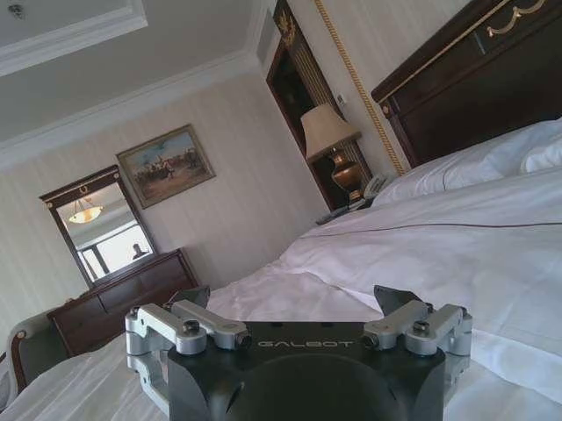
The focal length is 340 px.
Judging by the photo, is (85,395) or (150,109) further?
(150,109)

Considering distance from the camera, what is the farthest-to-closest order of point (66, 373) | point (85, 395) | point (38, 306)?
point (38, 306) → point (66, 373) → point (85, 395)

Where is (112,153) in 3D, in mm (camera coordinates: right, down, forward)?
(-1613, -593, 3370)

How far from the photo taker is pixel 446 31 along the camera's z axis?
4.599 ft

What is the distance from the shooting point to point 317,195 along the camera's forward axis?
3738mm

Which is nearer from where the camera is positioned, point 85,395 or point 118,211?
point 85,395

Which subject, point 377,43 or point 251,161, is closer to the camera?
point 377,43

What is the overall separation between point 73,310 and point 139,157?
1520 mm

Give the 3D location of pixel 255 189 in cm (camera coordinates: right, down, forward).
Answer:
(-22.8, -25.3, 362.0)

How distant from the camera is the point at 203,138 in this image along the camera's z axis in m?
3.553

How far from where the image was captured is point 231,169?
358.8 centimetres

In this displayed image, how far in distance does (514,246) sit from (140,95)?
3674 millimetres

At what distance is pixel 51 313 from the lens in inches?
107.91

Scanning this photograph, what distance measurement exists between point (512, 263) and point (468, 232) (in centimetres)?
14.4

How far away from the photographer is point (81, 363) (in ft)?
4.339

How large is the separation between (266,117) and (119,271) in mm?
2151

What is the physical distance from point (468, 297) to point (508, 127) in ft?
4.223

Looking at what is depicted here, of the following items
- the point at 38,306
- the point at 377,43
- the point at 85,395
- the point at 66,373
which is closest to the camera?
the point at 85,395

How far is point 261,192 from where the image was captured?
3630 mm

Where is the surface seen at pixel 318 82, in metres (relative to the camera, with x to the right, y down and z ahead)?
(0.320, -1.015, 2.651)

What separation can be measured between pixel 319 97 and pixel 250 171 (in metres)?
1.175

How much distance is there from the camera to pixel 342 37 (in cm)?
217.0

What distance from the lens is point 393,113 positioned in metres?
1.948
